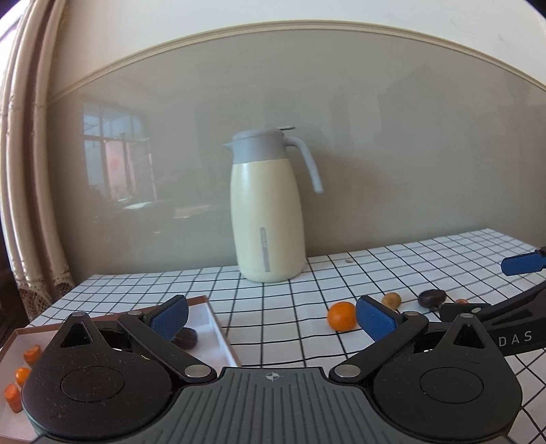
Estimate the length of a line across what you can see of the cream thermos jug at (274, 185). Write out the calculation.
True size ≈ 27.3 cm
Edges: (269, 128), (284, 280)
Apparent size = √((284 − 269)² + (280 − 128)²) = 153 px
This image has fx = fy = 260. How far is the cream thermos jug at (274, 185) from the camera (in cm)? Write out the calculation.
Depth = focal length × true size / apparent size = 260 × 27.3 / 153 = 46.4 cm
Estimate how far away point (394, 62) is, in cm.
48.7
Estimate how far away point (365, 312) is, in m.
0.12
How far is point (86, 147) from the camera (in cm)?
52.4
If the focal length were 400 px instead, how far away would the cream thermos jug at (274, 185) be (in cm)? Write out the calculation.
Depth = focal length × true size / apparent size = 400 × 27.3 / 153 = 71.4 cm
